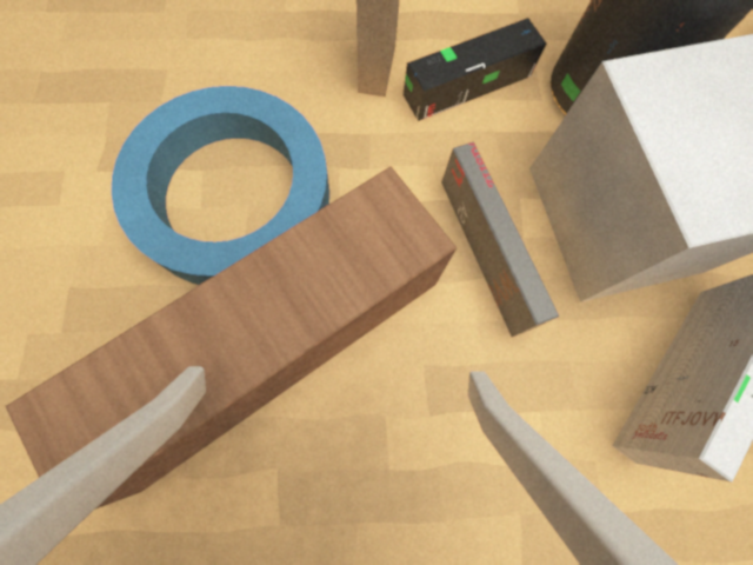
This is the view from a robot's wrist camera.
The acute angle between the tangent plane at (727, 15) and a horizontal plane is 90 deg.
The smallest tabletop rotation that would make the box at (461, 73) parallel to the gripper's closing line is 26 deg.
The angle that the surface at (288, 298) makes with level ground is 0 deg.
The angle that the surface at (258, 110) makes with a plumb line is 90 deg.
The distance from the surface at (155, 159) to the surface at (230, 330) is 12 centimeters.
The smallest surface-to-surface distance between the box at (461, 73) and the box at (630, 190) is 6 centimeters.
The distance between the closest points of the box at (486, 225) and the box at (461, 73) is 4 centimeters.
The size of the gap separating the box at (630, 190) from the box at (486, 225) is 3 centimeters.
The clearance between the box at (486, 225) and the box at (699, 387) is 6 centimeters.
